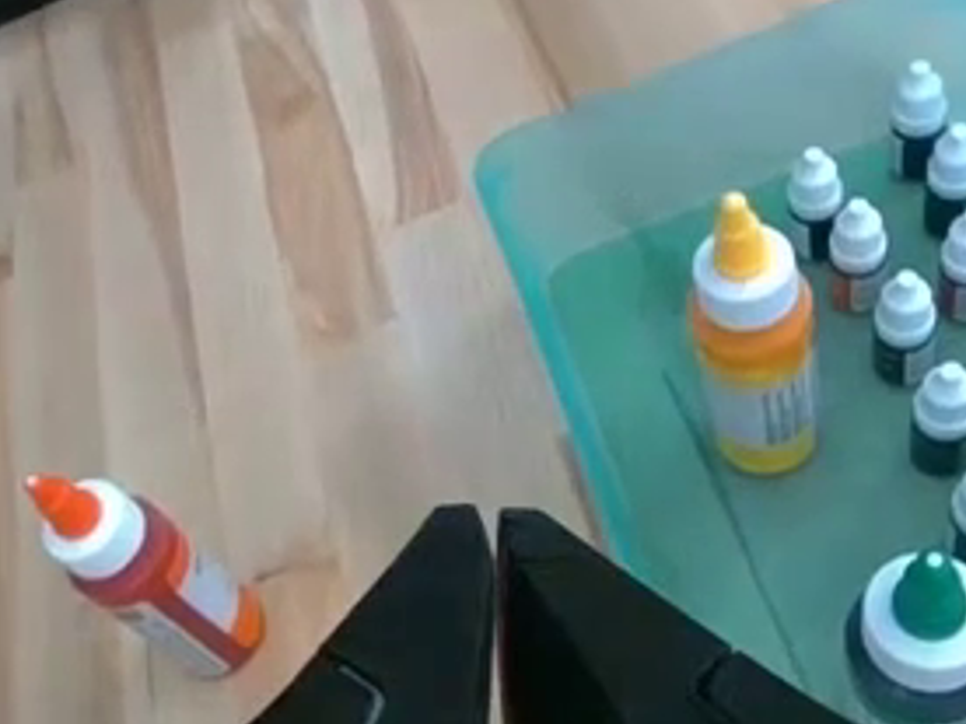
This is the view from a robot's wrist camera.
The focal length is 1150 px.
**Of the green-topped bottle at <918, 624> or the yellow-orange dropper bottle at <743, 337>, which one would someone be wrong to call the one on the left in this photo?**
the green-topped bottle

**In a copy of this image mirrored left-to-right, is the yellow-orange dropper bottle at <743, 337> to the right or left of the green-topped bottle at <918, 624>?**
right

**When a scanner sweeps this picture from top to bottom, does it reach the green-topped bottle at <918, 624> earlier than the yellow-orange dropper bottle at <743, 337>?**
no

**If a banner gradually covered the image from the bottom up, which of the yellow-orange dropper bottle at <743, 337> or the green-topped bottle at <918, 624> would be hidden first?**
the green-topped bottle

